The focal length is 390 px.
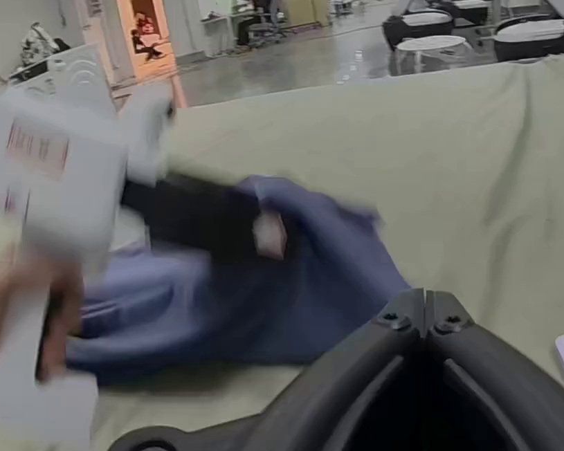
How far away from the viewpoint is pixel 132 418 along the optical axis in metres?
0.321

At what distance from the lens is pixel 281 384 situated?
313mm

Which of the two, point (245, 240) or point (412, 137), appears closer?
point (245, 240)

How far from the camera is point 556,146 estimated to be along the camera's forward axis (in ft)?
1.513

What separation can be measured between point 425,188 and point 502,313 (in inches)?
9.36

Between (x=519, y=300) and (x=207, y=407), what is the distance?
27.4 centimetres

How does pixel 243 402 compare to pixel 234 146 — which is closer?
pixel 243 402

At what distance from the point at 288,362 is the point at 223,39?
7837 mm

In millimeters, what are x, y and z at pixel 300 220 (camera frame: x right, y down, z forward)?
(13, -4, 282)

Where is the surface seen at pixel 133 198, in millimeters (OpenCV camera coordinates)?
(-88, -12, 228)

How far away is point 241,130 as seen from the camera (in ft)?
3.084

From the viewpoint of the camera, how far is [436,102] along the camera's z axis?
760mm

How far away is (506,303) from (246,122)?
80.7 centimetres

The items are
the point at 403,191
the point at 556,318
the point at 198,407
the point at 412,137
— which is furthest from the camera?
the point at 412,137

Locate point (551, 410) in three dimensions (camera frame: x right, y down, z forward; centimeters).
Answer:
(4.9, 4.2, 6.3)

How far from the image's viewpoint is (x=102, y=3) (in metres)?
7.098

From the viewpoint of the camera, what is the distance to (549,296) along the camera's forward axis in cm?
27.8

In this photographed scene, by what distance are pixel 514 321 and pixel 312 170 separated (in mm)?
419

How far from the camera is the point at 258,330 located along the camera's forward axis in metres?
0.319

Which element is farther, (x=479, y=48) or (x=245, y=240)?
(x=479, y=48)

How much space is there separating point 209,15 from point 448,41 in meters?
6.668

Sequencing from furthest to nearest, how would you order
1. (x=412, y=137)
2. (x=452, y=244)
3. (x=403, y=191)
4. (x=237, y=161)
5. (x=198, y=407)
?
(x=237, y=161)
(x=412, y=137)
(x=403, y=191)
(x=452, y=244)
(x=198, y=407)

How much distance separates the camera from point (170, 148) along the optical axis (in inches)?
37.76
